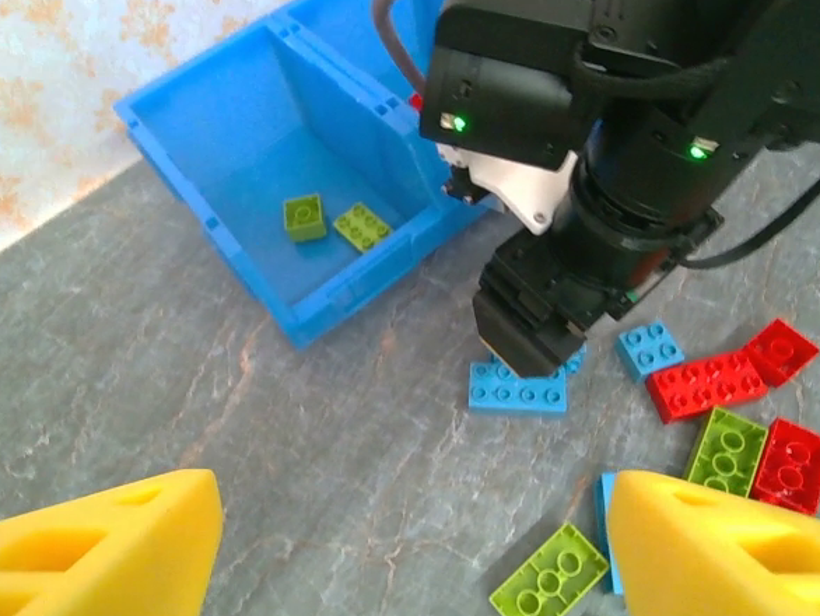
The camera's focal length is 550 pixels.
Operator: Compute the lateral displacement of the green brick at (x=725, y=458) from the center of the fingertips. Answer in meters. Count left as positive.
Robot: -0.19
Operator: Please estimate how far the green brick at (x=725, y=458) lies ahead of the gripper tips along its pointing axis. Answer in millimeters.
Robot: 187
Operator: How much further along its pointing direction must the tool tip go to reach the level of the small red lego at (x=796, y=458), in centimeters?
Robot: 19
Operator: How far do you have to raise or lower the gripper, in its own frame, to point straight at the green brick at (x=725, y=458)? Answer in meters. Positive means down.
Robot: 0.16
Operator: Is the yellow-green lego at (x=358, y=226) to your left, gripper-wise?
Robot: Yep.
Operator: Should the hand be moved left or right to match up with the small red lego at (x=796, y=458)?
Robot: right
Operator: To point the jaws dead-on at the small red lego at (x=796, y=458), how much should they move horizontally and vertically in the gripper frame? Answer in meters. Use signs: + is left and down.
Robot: -0.23, 0.16
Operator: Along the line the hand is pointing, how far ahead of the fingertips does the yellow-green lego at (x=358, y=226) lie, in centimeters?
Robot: 37
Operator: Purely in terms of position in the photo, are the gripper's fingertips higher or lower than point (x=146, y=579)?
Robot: Higher.
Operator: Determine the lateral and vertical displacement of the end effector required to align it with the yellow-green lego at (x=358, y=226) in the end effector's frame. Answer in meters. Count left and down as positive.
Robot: 0.05, 0.08
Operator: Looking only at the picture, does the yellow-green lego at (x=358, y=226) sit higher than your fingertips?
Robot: Yep.
